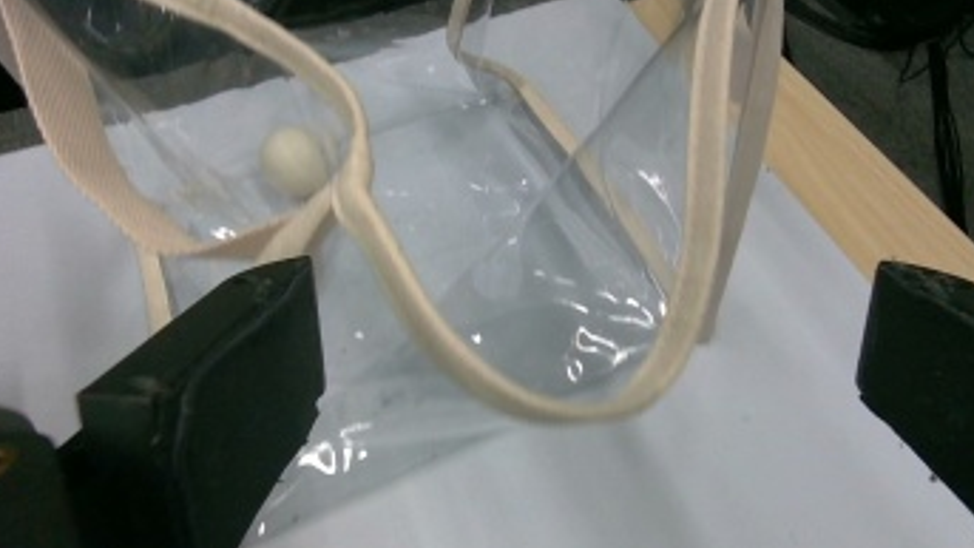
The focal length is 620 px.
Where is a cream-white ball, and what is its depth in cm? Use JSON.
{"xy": [293, 168], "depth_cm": 37.0}
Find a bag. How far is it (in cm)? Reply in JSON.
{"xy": [487, 140], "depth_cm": 38.6}
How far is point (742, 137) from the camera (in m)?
0.205
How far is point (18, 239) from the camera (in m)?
0.335
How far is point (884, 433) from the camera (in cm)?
29.4
